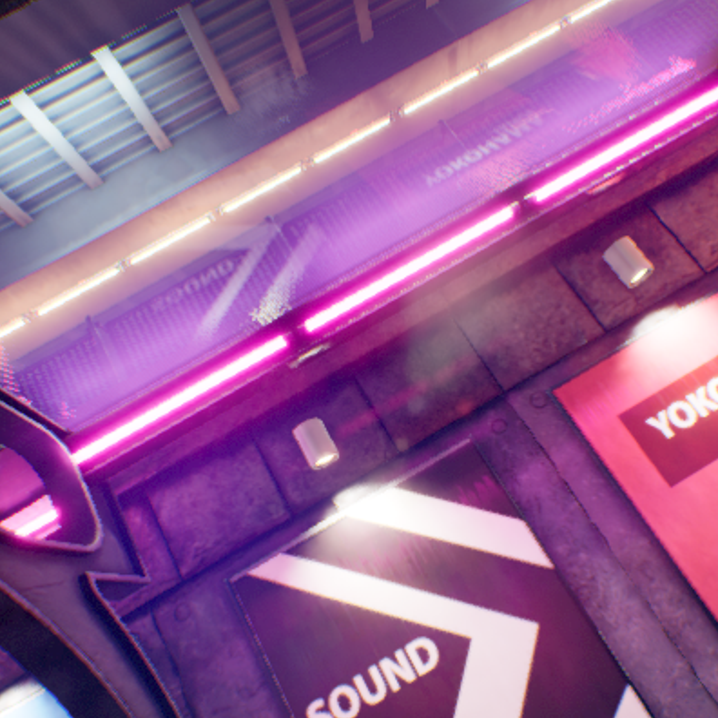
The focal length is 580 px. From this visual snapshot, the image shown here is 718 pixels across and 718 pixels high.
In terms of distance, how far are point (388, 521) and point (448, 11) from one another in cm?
1336

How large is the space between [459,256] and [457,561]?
274 centimetres

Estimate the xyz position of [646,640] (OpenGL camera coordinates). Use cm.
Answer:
(249, -244, -457)

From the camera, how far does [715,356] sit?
5.31 metres

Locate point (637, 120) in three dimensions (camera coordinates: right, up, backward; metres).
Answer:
(2.58, 2.16, -5.43)

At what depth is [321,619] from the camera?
503 centimetres

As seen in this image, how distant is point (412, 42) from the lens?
14.3 meters

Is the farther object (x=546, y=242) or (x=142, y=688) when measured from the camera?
(x=546, y=242)

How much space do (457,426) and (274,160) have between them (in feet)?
34.3

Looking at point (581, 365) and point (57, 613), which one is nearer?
point (57, 613)

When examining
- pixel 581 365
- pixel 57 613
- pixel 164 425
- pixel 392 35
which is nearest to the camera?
pixel 57 613

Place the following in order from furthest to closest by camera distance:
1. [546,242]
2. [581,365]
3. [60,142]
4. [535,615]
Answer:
1. [60,142]
2. [546,242]
3. [581,365]
4. [535,615]

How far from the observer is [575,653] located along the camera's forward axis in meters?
4.52

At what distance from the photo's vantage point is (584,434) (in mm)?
5250

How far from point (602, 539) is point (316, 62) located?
13.2 metres

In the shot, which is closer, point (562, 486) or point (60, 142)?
point (562, 486)

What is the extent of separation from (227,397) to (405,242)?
2.79 metres

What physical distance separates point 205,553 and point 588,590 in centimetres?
362

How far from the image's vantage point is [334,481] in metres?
5.64

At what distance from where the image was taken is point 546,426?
5.48 metres

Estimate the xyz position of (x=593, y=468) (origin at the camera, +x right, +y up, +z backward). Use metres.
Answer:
(2.23, -1.05, -5.24)

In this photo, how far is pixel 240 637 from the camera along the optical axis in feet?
17.2

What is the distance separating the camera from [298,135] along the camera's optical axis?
14.0m
